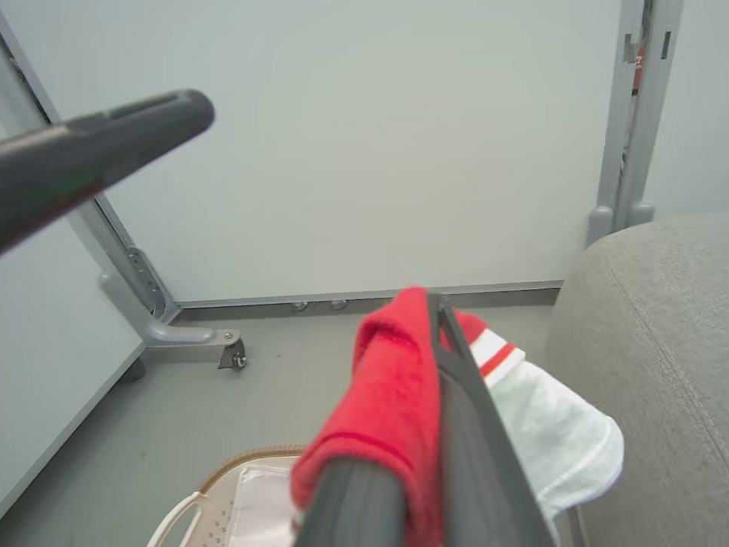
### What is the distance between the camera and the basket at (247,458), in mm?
Maybe 468 mm.

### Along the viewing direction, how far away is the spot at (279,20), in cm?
55.4 cm.

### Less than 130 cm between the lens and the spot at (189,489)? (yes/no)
yes

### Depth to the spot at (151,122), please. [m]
0.100 m, roughly.

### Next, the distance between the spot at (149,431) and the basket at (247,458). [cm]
Approximately 39.0 cm.

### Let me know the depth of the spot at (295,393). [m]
Roughly 0.734 m.

